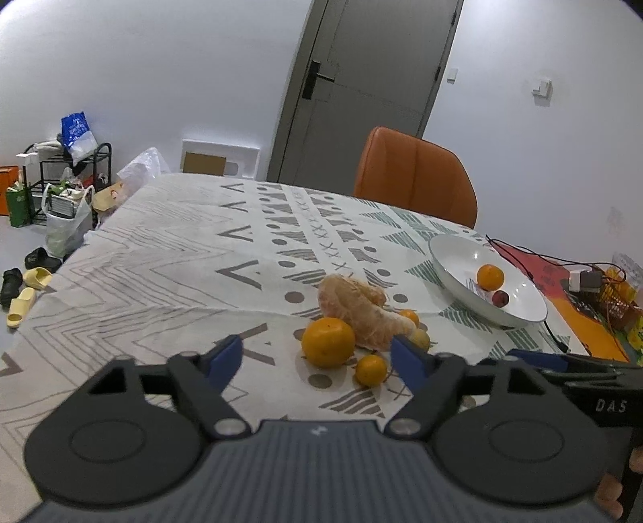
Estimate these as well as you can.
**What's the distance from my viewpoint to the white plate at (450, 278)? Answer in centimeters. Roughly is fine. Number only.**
33

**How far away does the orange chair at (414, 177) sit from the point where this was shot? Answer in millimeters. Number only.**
875

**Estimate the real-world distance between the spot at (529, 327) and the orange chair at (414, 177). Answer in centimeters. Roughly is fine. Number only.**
64

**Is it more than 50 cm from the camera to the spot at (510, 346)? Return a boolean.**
False

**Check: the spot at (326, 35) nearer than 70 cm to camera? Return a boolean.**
False

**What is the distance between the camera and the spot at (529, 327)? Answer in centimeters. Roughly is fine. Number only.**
35

